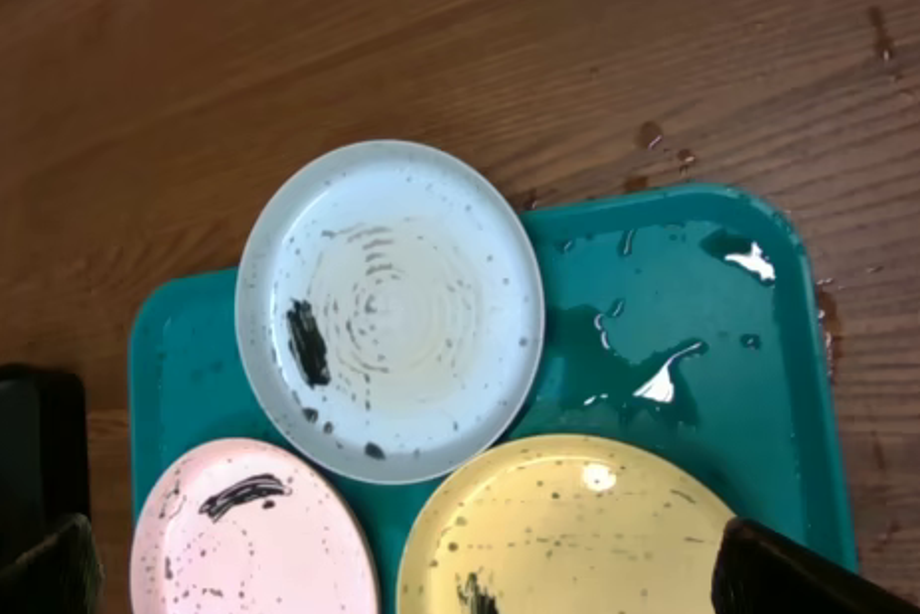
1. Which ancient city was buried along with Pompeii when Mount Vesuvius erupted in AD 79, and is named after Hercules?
Herculaneum was buried in the same eruption.
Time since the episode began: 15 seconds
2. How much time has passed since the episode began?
15 seconds have passed since the episode began.
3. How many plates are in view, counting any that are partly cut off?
There are three plates in view.
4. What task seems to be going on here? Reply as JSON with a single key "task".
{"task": "cleaning black marks off plates"}
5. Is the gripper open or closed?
The gripper is open.
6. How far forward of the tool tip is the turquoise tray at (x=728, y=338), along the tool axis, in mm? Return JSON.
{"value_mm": 201}
